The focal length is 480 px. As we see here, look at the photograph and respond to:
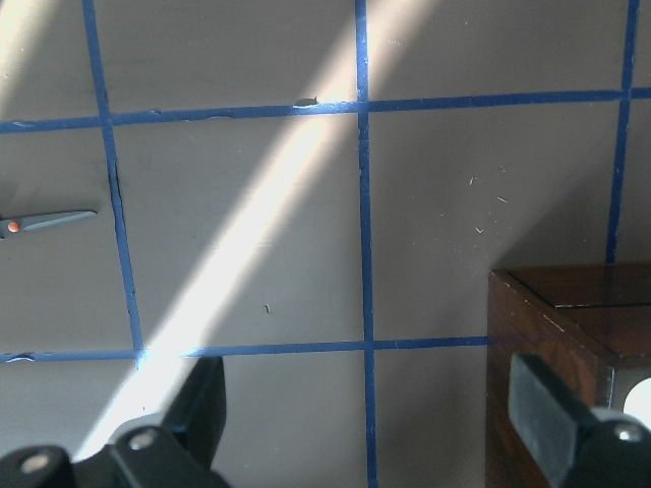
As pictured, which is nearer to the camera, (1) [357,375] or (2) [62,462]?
(2) [62,462]

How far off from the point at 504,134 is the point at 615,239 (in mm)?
152

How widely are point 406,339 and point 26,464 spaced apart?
1.378ft

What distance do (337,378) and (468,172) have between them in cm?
24.6

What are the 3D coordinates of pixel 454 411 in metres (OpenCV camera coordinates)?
(0.127, 0.179, 0.502)

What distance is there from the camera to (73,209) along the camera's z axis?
0.46 meters

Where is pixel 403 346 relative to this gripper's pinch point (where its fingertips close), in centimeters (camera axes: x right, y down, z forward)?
(6.0, 6.7, 32.7)

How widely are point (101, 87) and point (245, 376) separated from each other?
1.023 ft

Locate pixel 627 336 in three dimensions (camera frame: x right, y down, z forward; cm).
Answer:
(18.7, 6.0, 30.2)

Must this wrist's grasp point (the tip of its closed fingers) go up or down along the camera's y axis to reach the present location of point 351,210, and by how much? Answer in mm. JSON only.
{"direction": "up", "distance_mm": 69}

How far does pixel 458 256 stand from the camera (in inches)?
18.27

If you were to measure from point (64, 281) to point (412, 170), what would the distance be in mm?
359

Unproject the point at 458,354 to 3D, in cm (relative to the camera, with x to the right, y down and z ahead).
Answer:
(12.8, 11.5, 48.7)

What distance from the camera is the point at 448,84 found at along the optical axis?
1.405 feet

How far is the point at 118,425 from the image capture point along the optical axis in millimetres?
510

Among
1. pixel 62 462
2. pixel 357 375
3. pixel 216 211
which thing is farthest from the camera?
pixel 357 375

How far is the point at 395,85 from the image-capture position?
1.407 ft

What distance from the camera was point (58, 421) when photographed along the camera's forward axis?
0.51m

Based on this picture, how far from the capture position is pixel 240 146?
0.44 meters

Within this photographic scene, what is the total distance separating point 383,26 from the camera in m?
0.42

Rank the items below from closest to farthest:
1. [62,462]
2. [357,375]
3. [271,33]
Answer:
[62,462] < [271,33] < [357,375]

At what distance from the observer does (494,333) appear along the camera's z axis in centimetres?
45.8

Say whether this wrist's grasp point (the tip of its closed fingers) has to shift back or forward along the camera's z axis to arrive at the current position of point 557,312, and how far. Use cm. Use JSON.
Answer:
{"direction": "forward", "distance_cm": 18.6}

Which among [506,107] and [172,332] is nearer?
[506,107]

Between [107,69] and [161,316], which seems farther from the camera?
[161,316]

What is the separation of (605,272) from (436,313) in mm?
157

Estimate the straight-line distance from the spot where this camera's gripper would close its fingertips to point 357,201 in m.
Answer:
0.30
